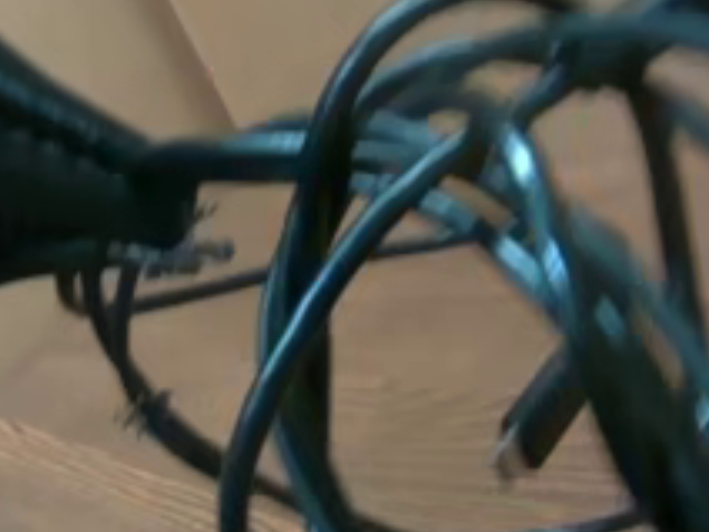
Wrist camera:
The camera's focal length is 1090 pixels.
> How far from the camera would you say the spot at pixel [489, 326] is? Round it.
71 centimeters
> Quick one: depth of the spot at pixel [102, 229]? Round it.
20 centimeters
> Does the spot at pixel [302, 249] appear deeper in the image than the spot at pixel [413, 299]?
nope
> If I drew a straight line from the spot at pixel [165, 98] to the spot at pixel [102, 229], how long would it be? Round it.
96 centimeters
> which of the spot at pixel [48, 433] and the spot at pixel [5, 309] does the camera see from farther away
the spot at pixel [5, 309]
